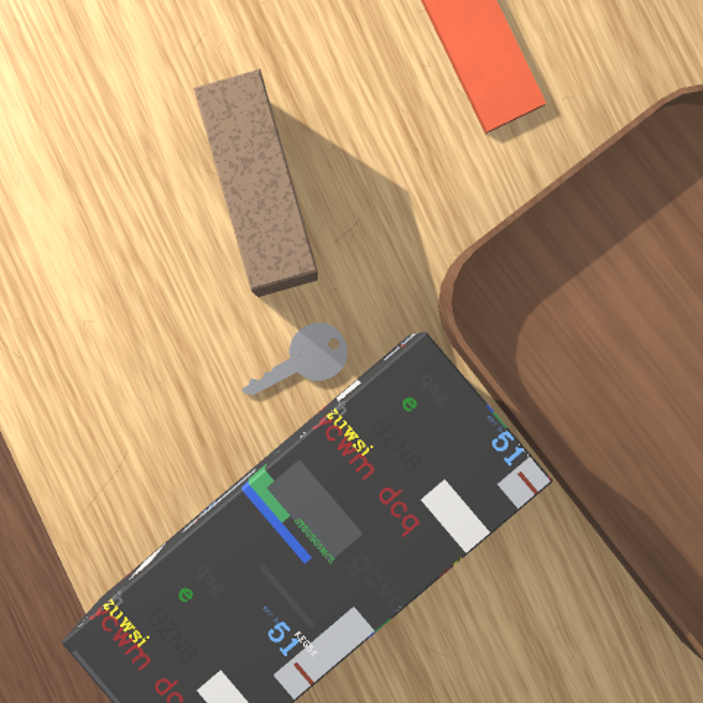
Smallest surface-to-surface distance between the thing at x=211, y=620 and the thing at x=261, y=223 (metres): 0.037
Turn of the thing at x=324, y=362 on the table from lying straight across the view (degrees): 45
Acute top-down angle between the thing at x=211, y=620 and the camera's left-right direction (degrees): 40
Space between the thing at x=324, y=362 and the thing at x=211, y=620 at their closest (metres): 0.006
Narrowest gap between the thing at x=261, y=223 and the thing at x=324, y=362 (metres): 0.015
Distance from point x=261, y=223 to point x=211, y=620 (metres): 0.128
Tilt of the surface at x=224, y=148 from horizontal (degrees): 0
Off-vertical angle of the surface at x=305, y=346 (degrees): 90
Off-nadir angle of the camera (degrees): 2
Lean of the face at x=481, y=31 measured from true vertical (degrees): 90
